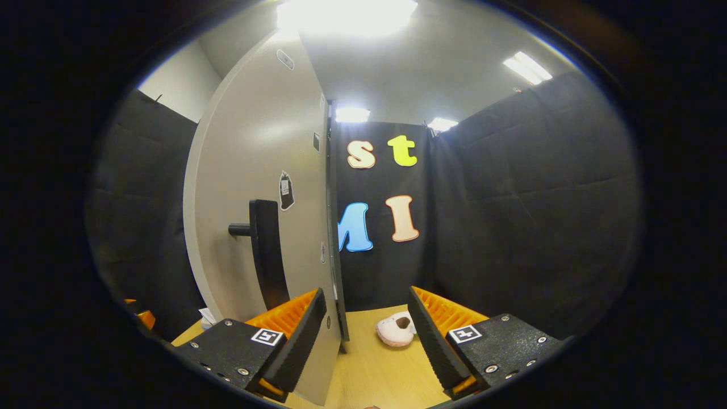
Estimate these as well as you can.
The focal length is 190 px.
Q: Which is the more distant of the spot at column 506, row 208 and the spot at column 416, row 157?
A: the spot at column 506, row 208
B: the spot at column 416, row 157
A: B
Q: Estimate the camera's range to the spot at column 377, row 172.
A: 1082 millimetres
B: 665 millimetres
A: A
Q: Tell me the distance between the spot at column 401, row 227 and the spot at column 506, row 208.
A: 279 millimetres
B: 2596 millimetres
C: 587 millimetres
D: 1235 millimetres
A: C
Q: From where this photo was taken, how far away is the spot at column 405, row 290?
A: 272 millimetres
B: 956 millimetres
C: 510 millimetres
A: B
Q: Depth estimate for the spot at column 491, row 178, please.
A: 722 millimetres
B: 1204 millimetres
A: A
